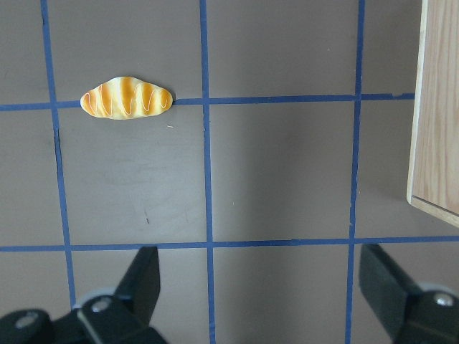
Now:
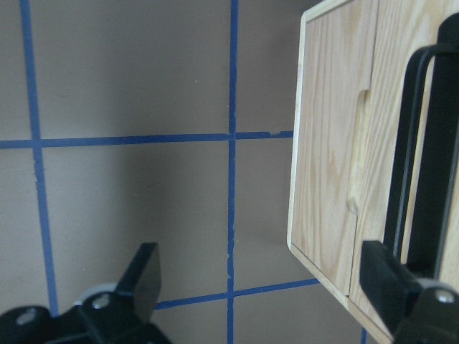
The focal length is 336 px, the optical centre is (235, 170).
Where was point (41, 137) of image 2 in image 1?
[209, 97]
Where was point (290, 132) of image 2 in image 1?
[411, 93]
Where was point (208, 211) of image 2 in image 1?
[334, 163]
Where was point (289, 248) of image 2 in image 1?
[409, 202]
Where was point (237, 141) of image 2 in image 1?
[362, 102]
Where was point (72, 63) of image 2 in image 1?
[235, 39]
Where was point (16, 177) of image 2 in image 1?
[190, 127]
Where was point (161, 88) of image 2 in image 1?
[300, 57]
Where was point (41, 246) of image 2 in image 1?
[203, 182]
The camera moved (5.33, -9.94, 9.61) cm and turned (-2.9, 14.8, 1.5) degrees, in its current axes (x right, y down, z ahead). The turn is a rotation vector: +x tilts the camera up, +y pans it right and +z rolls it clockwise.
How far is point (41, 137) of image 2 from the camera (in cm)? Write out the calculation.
Same point in image 1: (209, 97)
Lens distortion: small
Without the rotation = (209, 97) rotated by (2.9, -14.8, -1.5) degrees = (115, 76)
Shift in x = 115 - 41 = 74 px
Pixels from centre = 115 - 235 = -120 px
Depth = (focal length × move right - pixels from centre × move ahead) / shift = (336 × 5.33 - (-120) × 9.61) / 74 = (1790.88 - (-1153.2)) / 74 = 2944.08 / 74 = 39.8 cm
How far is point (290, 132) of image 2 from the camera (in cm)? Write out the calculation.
Same point in image 1: (411, 93)
Lens distortion: small
Without the rotation = (411, 93) rotated by (2.9, -14.8, -1.5) degrees = (311, 80)
Shift in y = 80 - 132 = -52 px
Pixels from centre = 80 - 170 = -90 px
Depth = (focal length × move down - pixels from centre × move ahead) / shift = (336 × (-9.94) - (-90) × 9.61) / (-52) = (-3339.84 - (-864.9)) / (-52) = -2474.94 / (-52) = 47.6 cm
